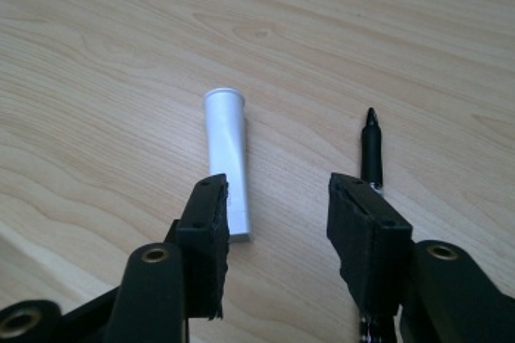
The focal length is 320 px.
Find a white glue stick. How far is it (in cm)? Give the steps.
Location: (224, 100)
Edge pixels: (209, 166), (244, 164)
Size in the image = √((244 − 209)² + (166 − 164)²) = 35 px
Physical size ≈ 1.9 cm
Distance = focal length × physical size / size in the image = 320 × 1.9 / 35 = 17.4 cm
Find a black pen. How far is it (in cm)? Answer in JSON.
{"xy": [371, 131], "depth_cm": 18.8}
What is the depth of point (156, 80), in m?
0.233
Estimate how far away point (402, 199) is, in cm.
17.8
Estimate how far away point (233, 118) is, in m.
0.184
